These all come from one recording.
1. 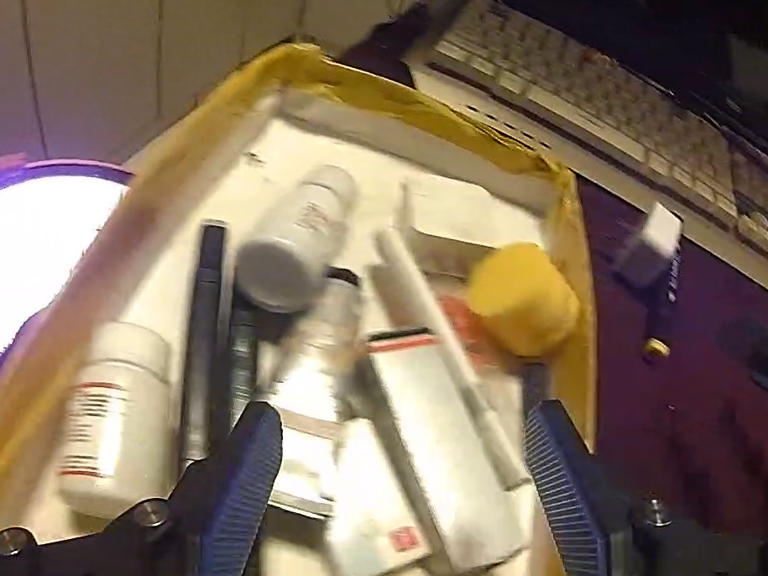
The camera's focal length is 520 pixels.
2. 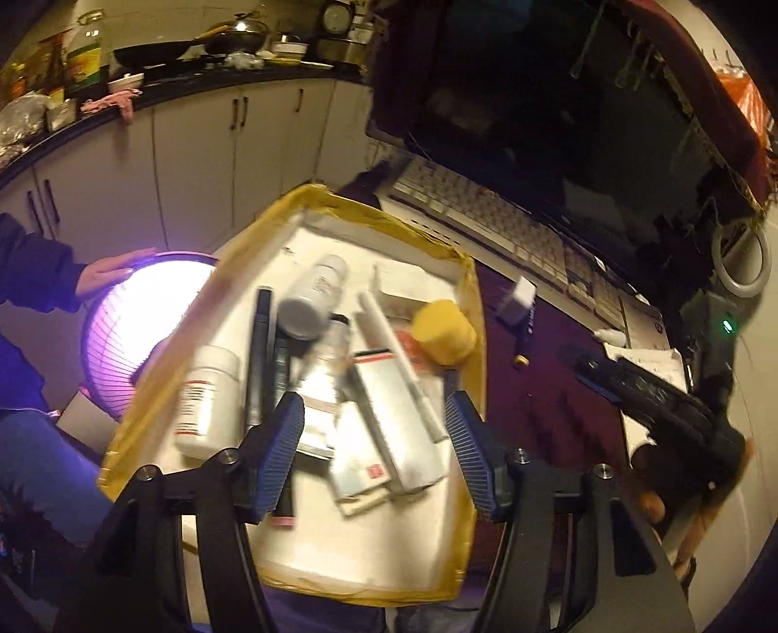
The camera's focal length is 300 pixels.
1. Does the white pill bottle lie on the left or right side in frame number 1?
Left
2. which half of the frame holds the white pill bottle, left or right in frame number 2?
Left
